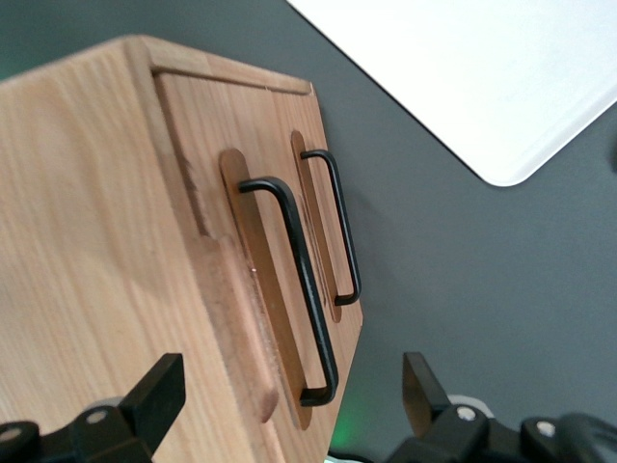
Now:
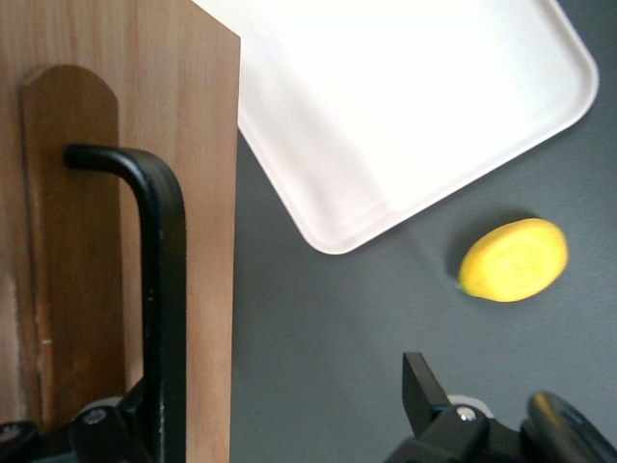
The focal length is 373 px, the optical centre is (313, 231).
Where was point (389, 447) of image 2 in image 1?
[588, 326]
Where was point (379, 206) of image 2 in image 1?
[543, 135]
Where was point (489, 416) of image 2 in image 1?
on the gripper
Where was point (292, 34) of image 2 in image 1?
[436, 17]
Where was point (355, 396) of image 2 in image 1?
[548, 295]
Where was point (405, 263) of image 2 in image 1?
[574, 175]
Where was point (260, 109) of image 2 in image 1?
[419, 87]
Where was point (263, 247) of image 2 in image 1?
[443, 198]
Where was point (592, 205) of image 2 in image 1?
out of view
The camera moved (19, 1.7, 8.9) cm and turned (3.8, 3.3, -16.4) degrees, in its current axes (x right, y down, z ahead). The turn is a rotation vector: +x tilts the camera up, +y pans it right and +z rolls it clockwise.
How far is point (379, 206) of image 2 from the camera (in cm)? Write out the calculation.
Match in image 1: (543, 135)
Lens distortion: small
With the camera's turn undone = (543, 135) rotated by (-3.8, -3.3, 16.4) degrees = (526, 226)
Disparity in x = 526 - 379 = 147 px
Pixels from centre = 526 - 313 = 213 px
Depth = (focal length * move right - pixels from centre * move ahead) / disparity = (373 * 19 - 213 * 8.9) / 147 = (7087 - 1895.7) / 147 = 5191.3 / 147 = 35.3 cm
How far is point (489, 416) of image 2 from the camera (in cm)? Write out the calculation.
Match in image 1: it moves with the camera, so can't triangulate
Estimated depth ~ 9.8 cm
